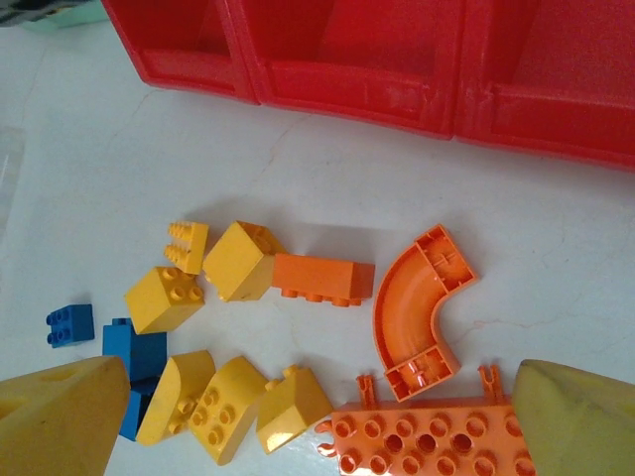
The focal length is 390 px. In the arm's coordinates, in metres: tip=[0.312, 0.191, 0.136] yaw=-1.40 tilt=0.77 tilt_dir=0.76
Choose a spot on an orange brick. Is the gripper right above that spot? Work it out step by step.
Orange brick: at (322, 279)
Going straight down, the gripper lands at: (427, 337)
Gap right in the image ≈ -0.048 m
Gap up in the image ≈ 0.029 m
Image right, in the arm's axes = (cos(yaw), sin(yaw)) = (cos(-1.40), sin(-1.40)) = (0.170, -0.985)
Image up, in the arm's axes = (-sin(yaw), cos(yaw)) = (0.985, 0.170)
Move = gap right × image right + gap up × image up = -0.048 × (0.170, -0.985) + 0.029 × (0.985, 0.170) = (0.020, 0.052) m
Target = tip + move = (0.312, 0.191) + (0.020, 0.052) = (0.332, 0.243) m
Length of the move = √(0.020² + 0.052²) = 0.056 m
Lined up (within 0.02 m)? 0.056 ≥ 0.02, so no
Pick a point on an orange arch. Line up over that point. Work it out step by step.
Orange arch: at (422, 308)
Going straight down, the gripper lands at: (427, 337)
Gap right in the image ≈ -0.002 m
Gap up in the image ≈ 0.013 m
Image right, in the arm's axes = (cos(yaw), sin(yaw)) = (cos(-1.40), sin(-1.40)) = (0.170, -0.985)
Image up, in the arm's axes = (-sin(yaw), cos(yaw)) = (0.985, 0.170)
Move = gap right × image right + gap up × image up = -0.002 × (0.170, -0.985) + 0.013 × (0.985, 0.170) = (0.012, 0.004) m
Target = tip + move = (0.312, 0.191) + (0.012, 0.004) = (0.324, 0.195) m
Length of the move = √(0.012² + 0.004²) = 0.013 m
Already lined up (within 0.02 m)? 0.013 < 0.02, so yes
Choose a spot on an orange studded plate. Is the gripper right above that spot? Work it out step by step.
Orange studded plate: at (427, 440)
Going straight down, the gripper lands at: (427, 337)
Gap right in the image ≈ -0.001 m
Gap up in the image ≈ -0.048 m
Image right, in the arm's axes = (cos(yaw), sin(yaw)) = (cos(-1.40), sin(-1.40)) = (0.170, -0.985)
Image up, in the arm's axes = (-sin(yaw), cos(yaw)) = (0.985, 0.170)
Move = gap right × image right + gap up × image up = -0.001 × (0.170, -0.985) + (-0.048) × (0.985, 0.170) = (-0.047, -0.007) m
Target = tip + move = (0.312, 0.191) + (-0.047, -0.007) = (0.265, 0.184) m
Length of the move = √((-0.047)² + (-0.007)²) = 0.048 m
Lined up (within 0.02 m)? 0.048 ≥ 0.02, so no
